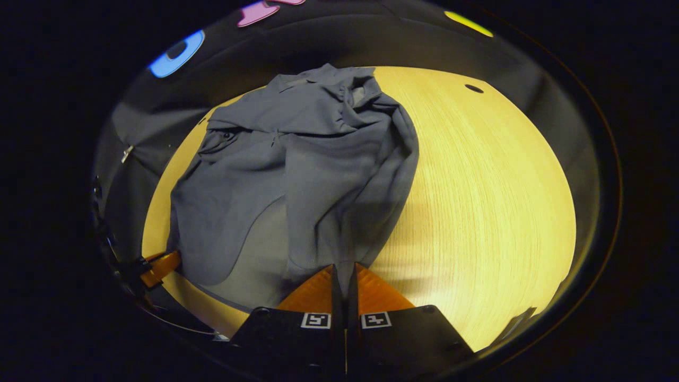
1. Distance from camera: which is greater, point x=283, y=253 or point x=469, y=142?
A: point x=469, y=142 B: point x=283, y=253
A
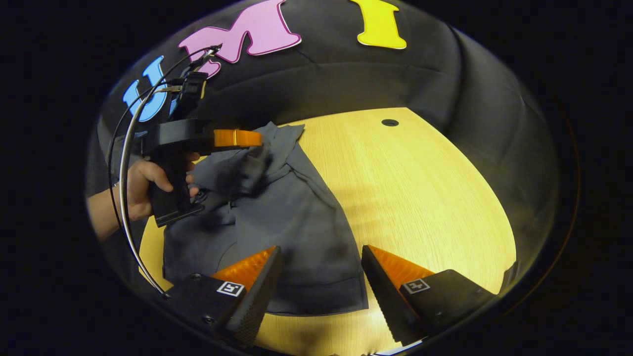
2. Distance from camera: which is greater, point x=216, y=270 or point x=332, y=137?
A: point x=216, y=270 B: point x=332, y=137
B
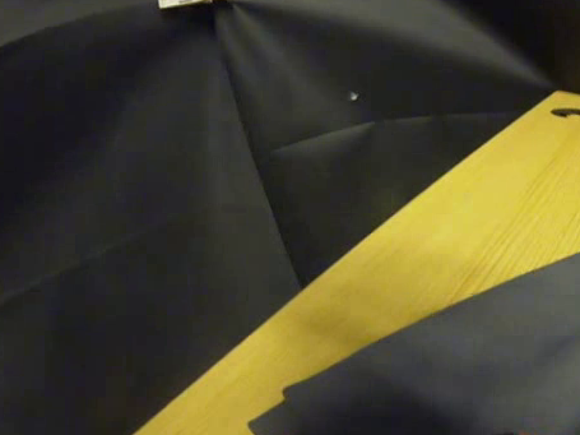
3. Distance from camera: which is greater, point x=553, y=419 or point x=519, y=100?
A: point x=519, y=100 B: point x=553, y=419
A
